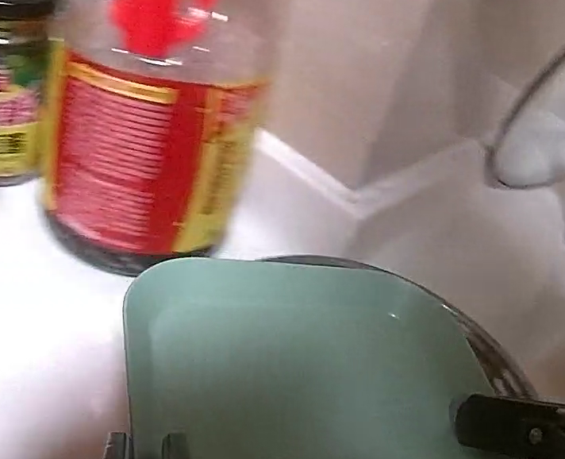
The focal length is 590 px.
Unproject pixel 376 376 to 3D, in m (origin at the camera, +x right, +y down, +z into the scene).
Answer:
(0.037, 0.054, 0.219)

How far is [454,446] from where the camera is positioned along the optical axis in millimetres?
201

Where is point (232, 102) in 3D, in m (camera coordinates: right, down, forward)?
(-0.021, -0.059, 0.268)

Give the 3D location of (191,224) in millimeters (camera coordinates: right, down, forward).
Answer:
(-47, -3, 304)

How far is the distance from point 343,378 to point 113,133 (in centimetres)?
14.8

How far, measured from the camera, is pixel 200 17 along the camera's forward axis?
0.24 metres

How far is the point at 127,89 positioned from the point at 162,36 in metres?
0.03

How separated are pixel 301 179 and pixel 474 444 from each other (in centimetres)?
19.8

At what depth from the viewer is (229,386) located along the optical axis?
194 millimetres

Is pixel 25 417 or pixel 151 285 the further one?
pixel 25 417

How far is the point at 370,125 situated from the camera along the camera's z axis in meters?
0.33

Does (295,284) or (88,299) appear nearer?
(295,284)

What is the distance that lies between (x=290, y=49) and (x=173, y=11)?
120mm

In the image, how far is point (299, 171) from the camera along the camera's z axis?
0.35m

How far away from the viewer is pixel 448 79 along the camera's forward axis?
35.7 centimetres

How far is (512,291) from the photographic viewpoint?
44.1cm

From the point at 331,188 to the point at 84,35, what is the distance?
0.17 m

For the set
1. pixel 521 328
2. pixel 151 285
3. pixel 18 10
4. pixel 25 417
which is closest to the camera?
pixel 151 285

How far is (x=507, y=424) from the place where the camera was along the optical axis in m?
0.18

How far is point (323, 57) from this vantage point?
12.95 inches

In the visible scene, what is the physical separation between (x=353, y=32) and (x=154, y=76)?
123mm

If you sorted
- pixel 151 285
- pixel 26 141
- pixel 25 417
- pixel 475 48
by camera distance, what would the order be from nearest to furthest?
pixel 151 285 < pixel 25 417 < pixel 26 141 < pixel 475 48

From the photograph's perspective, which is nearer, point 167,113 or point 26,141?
point 167,113
